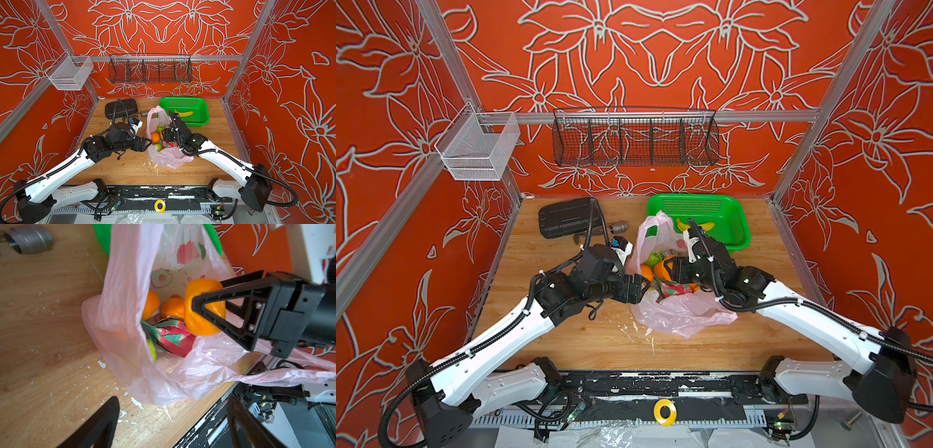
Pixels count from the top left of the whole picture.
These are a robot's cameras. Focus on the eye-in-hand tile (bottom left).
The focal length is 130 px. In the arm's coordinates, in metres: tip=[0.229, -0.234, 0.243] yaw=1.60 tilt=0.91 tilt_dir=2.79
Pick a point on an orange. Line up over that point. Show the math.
Orange: pixel (201, 322)
Going straight down, the gripper lands at: (131, 388)
Offset right in the picture ~ 0.069 m
Offset up in the picture ~ 0.088 m
Picture right, in the arm's axes = (cos(yaw), sin(yaw)) = (cos(1.60), sin(1.60)) = (-0.029, 1.000)
Picture up, in the arm's axes = (-sin(yaw), cos(yaw)) = (-1.000, -0.029)
Move = offset right * picture right + offset up * picture up = 0.069 * (-0.029, 1.000) + 0.088 * (-1.000, -0.029) = (-0.090, 0.066) m
Goal = tip + move = (0.229, -0.234) + (-0.090, 0.066) = (0.139, -0.168) m
Distance to move = sqrt((-0.090)**2 + 0.066**2) = 0.112 m
Lined up already (within 0.02 m)? 0.112 >= 0.02, so no
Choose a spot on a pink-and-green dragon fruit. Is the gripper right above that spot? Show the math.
Pink-and-green dragon fruit: pixel (174, 338)
Going straight down, the gripper lands at: (131, 388)
Offset right in the picture ~ 0.080 m
Offset up in the picture ~ 0.098 m
Picture right, in the arm's axes = (cos(yaw), sin(yaw)) = (cos(1.60), sin(1.60)) = (-0.029, 1.000)
Picture up, in the arm's axes = (-sin(yaw), cos(yaw)) = (-1.000, -0.029)
Move = offset right * picture right + offset up * picture up = 0.080 * (-0.029, 1.000) + 0.098 * (-1.000, -0.029) = (-0.100, 0.077) m
Goal = tip + move = (0.229, -0.234) + (-0.100, 0.077) = (0.129, -0.157) m
Distance to move = sqrt((-0.100)**2 + 0.077**2) = 0.126 m
Lined up (within 0.02 m)? 0.126 >= 0.02, so no
